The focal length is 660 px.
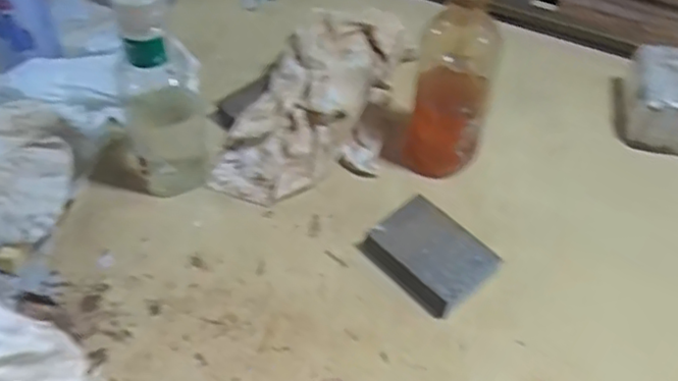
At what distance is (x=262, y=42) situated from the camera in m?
0.77

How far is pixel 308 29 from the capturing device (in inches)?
25.95

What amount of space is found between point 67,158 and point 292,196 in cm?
20.5

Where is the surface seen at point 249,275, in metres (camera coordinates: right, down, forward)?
(-0.077, 0.073, 0.562)

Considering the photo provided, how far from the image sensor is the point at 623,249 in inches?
23.56

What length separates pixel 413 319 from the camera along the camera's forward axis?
540mm

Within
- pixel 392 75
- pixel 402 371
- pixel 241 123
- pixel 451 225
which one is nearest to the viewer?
pixel 402 371

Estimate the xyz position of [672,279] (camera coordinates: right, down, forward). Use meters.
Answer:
(0.294, 0.079, 0.582)

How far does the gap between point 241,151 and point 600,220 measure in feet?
1.14

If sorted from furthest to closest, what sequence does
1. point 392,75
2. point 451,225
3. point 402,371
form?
point 392,75
point 451,225
point 402,371

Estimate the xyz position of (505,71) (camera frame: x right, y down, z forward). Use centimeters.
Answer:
(18.7, -13.4, 74.0)

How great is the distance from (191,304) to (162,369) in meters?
0.06

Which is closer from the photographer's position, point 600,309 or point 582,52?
point 600,309

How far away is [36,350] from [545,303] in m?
0.42

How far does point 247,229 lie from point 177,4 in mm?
340

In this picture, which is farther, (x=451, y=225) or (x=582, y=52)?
(x=582, y=52)

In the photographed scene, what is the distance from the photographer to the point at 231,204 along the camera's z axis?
614 millimetres

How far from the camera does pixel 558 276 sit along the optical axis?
1.886ft

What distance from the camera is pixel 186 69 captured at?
22.12 inches

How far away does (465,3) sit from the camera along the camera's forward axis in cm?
51.8

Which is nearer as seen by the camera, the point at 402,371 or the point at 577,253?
the point at 402,371

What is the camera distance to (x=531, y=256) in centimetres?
58.6

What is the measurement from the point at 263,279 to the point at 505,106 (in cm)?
32.9
